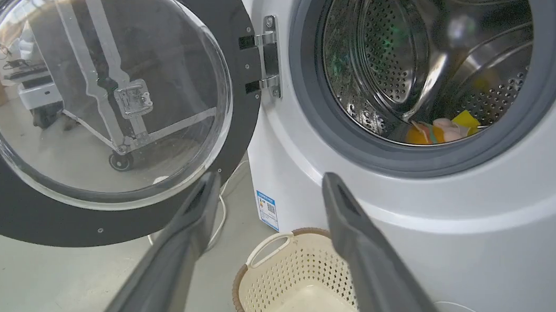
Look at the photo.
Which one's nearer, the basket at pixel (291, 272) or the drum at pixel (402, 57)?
the basket

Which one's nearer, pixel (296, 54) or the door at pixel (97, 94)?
the door at pixel (97, 94)

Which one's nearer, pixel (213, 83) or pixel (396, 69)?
pixel (213, 83)

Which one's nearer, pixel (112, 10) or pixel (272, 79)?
pixel (112, 10)

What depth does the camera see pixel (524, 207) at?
0.297 metres

